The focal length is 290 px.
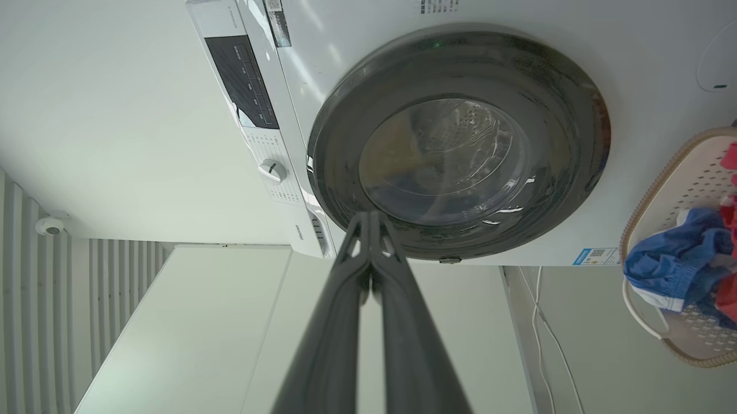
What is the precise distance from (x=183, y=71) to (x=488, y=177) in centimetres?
104.8

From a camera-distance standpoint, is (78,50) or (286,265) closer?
(78,50)

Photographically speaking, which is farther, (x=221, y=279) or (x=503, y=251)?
(x=221, y=279)

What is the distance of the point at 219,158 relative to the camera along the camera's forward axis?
123.1 cm

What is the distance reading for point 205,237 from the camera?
1.693m

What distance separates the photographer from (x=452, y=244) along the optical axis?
2.104ft

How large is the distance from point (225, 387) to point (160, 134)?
3.570ft

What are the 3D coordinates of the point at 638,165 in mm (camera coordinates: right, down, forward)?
(467, -71, 482)

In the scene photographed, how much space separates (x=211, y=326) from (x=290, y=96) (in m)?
1.335

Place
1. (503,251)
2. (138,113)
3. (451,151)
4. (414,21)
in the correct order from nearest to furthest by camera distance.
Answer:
(414,21)
(451,151)
(503,251)
(138,113)

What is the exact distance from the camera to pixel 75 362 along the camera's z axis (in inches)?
68.45

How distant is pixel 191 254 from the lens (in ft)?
5.549

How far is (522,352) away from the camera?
48.30 inches

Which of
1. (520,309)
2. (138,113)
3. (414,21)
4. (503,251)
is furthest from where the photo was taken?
(520,309)

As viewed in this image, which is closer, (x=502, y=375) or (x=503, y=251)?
(x=503, y=251)

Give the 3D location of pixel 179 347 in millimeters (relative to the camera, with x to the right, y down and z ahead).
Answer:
(-874, 649, 1293)

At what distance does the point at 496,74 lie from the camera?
1.185 feet

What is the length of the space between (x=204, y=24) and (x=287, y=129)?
185mm

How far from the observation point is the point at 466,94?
1.318 ft

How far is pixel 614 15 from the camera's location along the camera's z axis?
337 millimetres

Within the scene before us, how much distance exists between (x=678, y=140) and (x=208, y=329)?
170.1 centimetres

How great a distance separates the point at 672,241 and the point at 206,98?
1.311 m

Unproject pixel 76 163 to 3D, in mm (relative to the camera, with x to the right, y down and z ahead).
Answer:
(-1404, -209, 1310)
